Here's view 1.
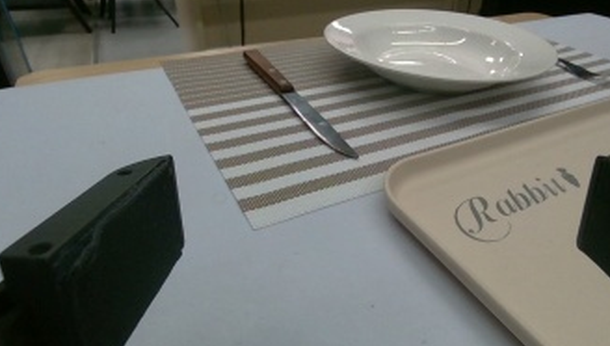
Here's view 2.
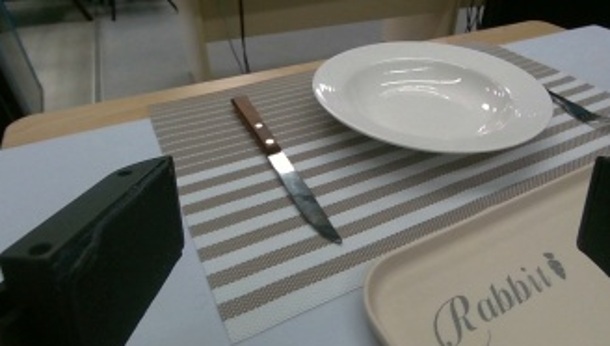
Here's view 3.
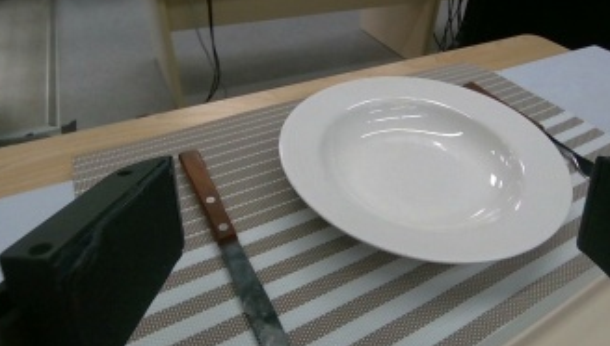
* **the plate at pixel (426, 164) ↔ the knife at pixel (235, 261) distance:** 17 cm.
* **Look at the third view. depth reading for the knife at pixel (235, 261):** 25 cm.
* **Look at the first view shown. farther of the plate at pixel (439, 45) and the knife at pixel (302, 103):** The plate.
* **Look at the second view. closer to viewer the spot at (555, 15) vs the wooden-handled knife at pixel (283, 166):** The wooden-handled knife at pixel (283, 166).
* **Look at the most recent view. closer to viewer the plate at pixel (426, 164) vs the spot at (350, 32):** The plate at pixel (426, 164).
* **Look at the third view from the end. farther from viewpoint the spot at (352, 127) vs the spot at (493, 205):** The spot at (352, 127).
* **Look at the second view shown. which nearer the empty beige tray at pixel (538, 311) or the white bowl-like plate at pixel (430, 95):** The empty beige tray.
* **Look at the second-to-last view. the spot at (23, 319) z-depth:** 6 cm.
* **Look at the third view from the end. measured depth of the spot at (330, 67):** 40 cm.
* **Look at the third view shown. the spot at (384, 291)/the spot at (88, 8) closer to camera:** The spot at (384, 291).
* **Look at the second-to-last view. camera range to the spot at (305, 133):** 37 cm.
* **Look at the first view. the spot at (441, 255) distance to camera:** 18 cm.
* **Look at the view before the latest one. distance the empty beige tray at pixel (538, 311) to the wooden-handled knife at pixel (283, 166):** 20 cm.
